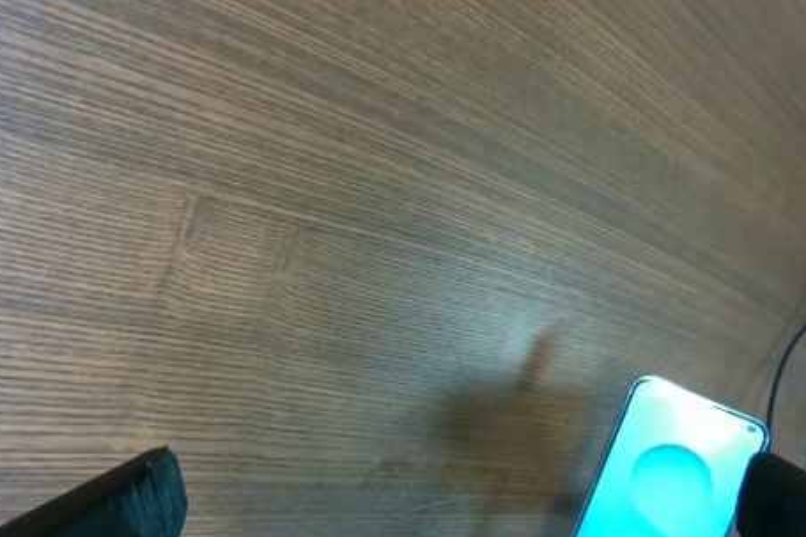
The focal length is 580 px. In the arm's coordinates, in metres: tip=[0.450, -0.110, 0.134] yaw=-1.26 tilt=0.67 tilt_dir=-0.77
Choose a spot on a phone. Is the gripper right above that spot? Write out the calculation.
Phone: pixel (656, 456)
Where the gripper would land: (243, 314)
Offset right in the picture ≈ 0.176 m
Offset up in the picture ≈ -0.081 m
Picture right, in the arm's axes = (cos(yaw), sin(yaw)) = (cos(-1.26), sin(-1.26)) = (0.306, -0.952)
Picture up, in the arm's axes = (-sin(yaw), cos(yaw)) = (0.952, 0.306)
Move = offset right · picture right + offset up · picture up = 0.176 · (0.306, -0.952) + (-0.081) · (0.952, 0.306) = (-0.023, -0.192) m
Goal = tip + move = (0.450, -0.110) + (-0.023, -0.192) = (0.427, -0.302) m
Distance to move = √((-0.023)² + (-0.192)²) = 0.193 m
Lined up (within 0.02 m)? 0.193 ≥ 0.02, so no
